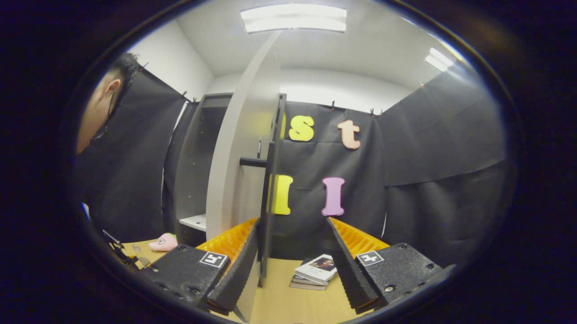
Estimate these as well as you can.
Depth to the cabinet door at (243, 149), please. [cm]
roughly 15.0 centimeters
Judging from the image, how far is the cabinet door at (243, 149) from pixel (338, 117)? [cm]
roughly 102.9 centimeters
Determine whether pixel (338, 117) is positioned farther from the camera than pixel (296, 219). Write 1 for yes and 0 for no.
1
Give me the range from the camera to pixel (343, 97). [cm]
roughly 135.3 centimeters
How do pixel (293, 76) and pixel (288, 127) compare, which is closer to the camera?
pixel (288, 127)
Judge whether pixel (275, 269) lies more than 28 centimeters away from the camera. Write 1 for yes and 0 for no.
1
